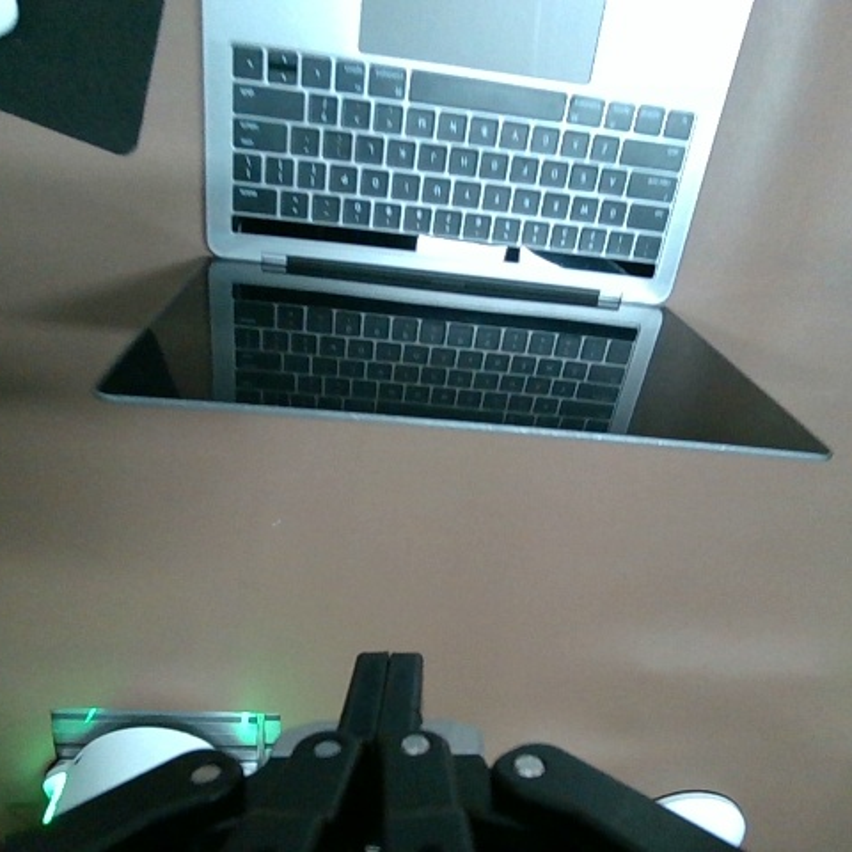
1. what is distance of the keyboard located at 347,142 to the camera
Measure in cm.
About 40.1 cm.
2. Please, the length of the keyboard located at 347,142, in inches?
About 10.6 in.
